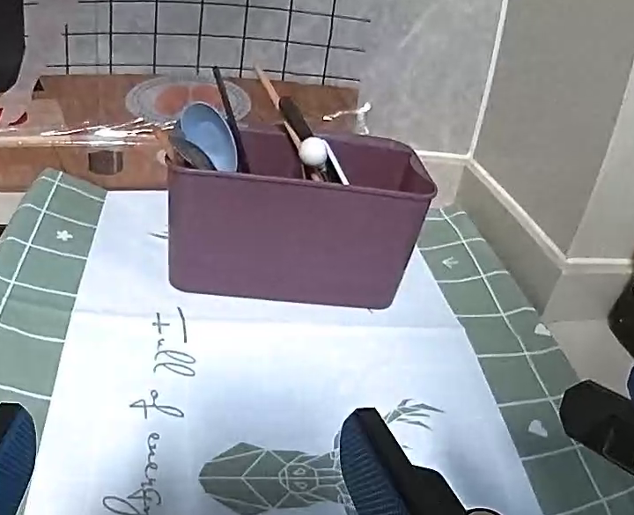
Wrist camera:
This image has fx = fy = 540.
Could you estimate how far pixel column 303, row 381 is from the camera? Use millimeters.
~352 millimetres
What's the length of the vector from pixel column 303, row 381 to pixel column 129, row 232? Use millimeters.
~208 millimetres
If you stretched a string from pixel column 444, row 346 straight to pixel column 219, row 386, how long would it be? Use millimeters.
~177 millimetres
